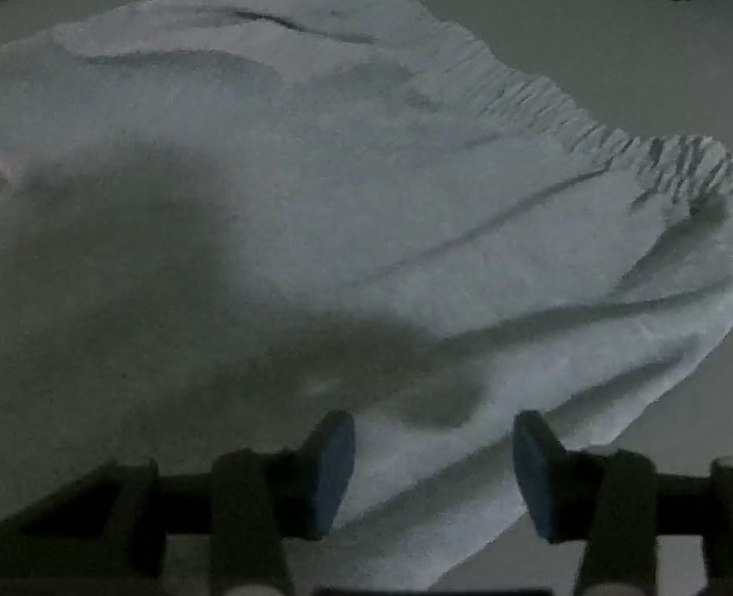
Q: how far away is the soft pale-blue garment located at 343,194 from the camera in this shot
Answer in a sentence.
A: The image puts the soft pale-blue garment located at 343,194 at a depth of 10.0 inches.
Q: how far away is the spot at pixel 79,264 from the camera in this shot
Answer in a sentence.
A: The image puts the spot at pixel 79,264 at a depth of 9.7 inches.
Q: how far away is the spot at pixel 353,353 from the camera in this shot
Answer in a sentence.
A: The image puts the spot at pixel 353,353 at a depth of 7.5 inches.
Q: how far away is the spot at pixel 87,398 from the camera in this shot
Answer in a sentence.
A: The image puts the spot at pixel 87,398 at a depth of 7.5 inches.
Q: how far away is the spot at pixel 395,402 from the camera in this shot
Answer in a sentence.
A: The image puts the spot at pixel 395,402 at a depth of 6.7 inches.
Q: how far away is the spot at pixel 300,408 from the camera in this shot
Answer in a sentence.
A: The image puts the spot at pixel 300,408 at a depth of 7.1 inches.
